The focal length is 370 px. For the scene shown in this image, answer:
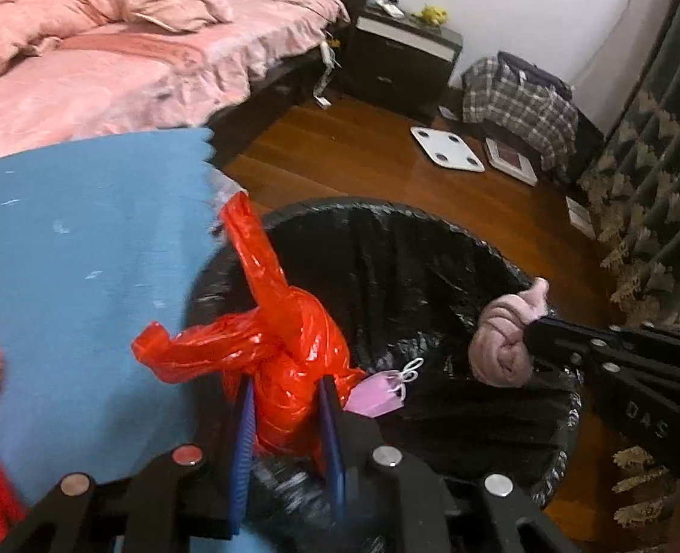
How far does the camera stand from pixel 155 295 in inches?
10.22

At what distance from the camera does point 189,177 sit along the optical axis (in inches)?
14.09

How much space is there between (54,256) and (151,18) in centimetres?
86.6

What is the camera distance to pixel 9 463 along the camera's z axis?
0.483 ft

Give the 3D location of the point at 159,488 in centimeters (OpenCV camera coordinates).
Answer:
(-3.3, 4.0, 5.5)

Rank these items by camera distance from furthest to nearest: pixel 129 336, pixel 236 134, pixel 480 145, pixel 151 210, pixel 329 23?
pixel 480 145, pixel 329 23, pixel 236 134, pixel 151 210, pixel 129 336

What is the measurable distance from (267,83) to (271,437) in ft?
4.095

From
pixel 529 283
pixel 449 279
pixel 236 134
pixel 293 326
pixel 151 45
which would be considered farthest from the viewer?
pixel 236 134

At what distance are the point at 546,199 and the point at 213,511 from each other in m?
1.934

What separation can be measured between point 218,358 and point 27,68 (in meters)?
1.042

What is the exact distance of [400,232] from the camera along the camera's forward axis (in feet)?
1.291

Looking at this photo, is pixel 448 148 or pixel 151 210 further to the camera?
pixel 448 148

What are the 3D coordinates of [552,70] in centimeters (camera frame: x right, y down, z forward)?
(119.4, -111.5, 153.2)

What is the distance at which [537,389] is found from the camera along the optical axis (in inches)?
11.40

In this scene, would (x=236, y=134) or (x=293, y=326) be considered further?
(x=236, y=134)

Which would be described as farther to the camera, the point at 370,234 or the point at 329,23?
the point at 329,23

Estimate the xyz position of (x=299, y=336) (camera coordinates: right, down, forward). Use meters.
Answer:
(-0.012, 0.019, 0.113)

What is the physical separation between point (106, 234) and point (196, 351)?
24.5 cm

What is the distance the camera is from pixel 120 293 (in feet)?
0.828

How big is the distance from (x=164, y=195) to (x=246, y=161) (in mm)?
938

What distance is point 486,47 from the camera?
1.586 metres

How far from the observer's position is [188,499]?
58 mm

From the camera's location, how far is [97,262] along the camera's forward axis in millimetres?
262
